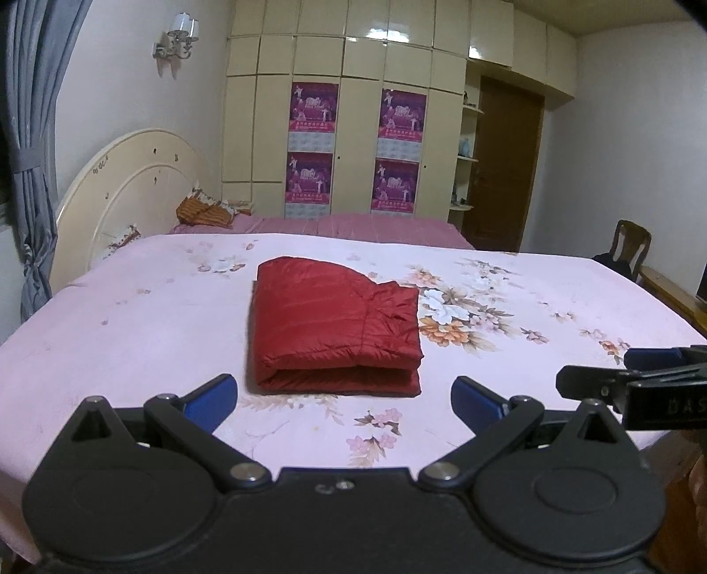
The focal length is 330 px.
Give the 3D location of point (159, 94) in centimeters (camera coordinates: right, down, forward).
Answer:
(-101.7, -109.5, 130.8)

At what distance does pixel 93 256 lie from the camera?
974 millimetres

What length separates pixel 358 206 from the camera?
2.75 metres

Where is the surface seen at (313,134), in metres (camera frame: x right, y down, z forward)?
(-0.260, -1.316, 2.445)

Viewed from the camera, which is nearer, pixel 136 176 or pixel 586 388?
pixel 586 388

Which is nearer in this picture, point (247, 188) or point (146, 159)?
point (146, 159)

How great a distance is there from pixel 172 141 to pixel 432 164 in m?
2.05

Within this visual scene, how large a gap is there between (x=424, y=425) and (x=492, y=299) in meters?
0.43

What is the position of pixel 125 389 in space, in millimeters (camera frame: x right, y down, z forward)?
(-286, 123, 339)

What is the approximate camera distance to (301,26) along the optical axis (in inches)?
77.15

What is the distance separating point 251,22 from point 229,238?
236.6 centimetres

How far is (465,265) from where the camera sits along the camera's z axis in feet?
2.86

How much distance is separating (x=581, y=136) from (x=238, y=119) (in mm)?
3123

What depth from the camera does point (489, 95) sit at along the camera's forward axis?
8.508 ft

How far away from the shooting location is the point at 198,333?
1.549ft

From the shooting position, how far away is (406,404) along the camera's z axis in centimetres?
39.3

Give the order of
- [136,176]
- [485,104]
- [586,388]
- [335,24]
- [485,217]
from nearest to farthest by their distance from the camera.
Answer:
[586,388]
[136,176]
[335,24]
[485,104]
[485,217]

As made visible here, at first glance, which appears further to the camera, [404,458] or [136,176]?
[136,176]

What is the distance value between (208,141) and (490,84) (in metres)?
2.71

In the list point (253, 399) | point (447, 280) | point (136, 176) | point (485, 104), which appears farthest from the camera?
point (485, 104)

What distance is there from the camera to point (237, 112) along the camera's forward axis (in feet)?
7.55

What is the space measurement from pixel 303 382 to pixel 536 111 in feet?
12.24

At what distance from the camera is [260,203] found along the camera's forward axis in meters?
2.69
